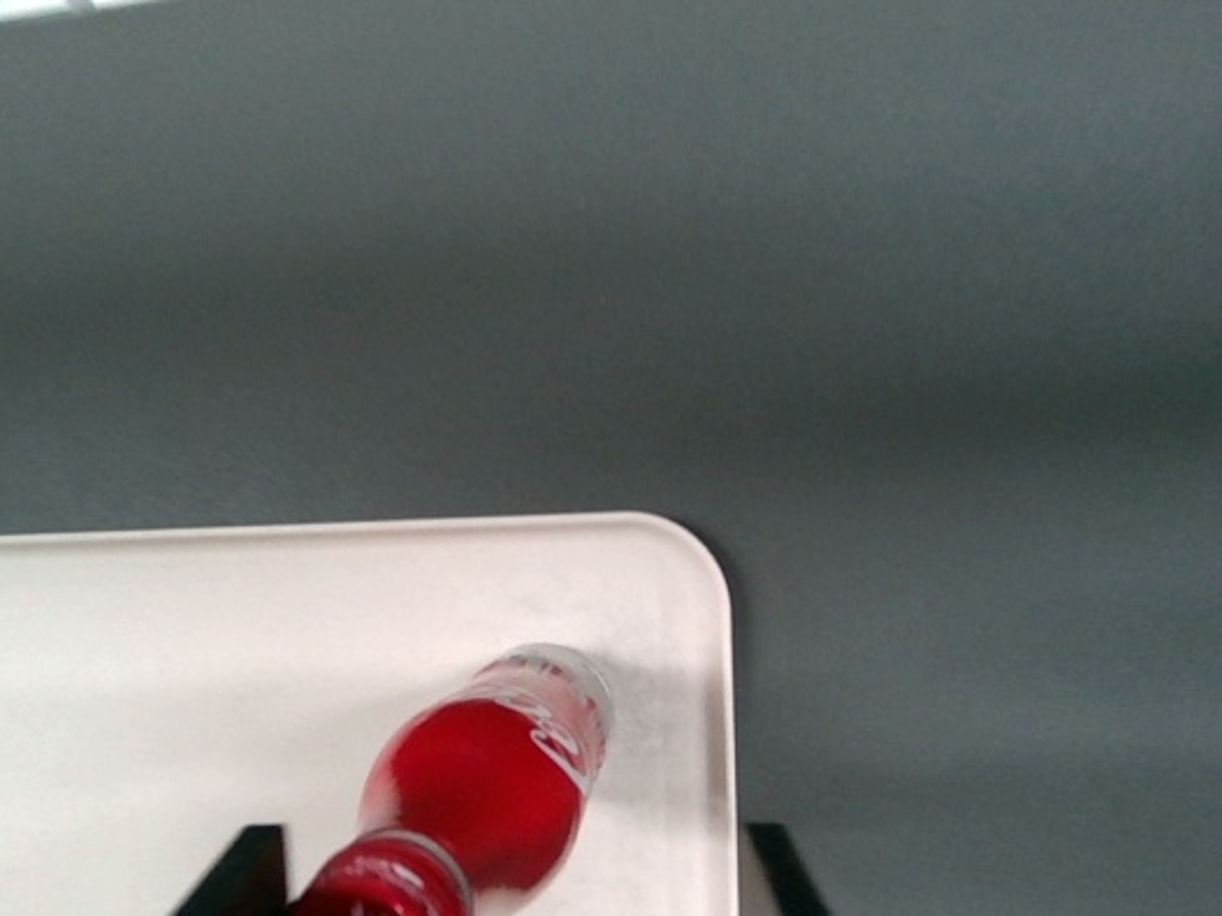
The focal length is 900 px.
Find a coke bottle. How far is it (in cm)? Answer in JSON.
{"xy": [481, 787], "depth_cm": 19.0}
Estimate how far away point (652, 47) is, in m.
0.319
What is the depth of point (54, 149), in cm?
34.4
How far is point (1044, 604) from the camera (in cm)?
30.4
